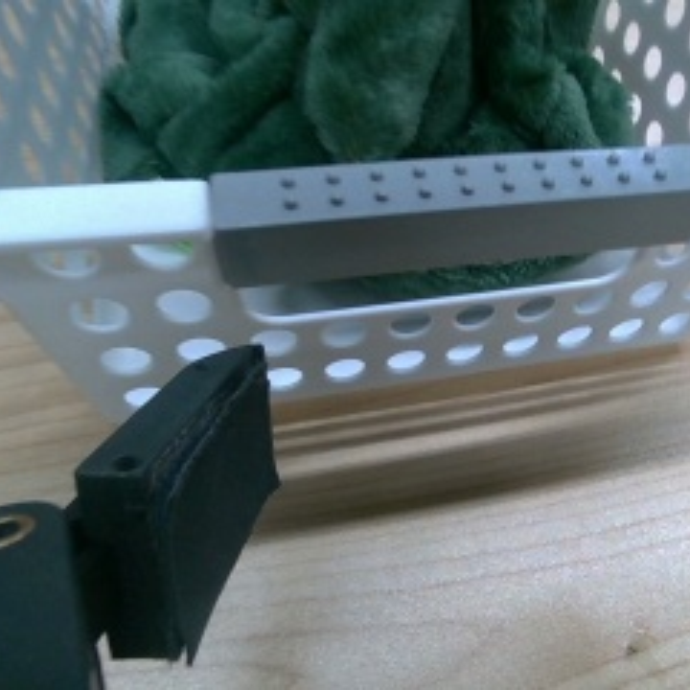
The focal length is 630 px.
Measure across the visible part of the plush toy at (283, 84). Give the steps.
True span ≈ 13.7 cm
Edges: (103, 91), (606, 72)
Span in the image = √((606 − 103)² + (91 − 72)²) = 503 px
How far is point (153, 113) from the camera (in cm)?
16.3
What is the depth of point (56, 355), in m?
0.11
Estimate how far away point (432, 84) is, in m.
0.15
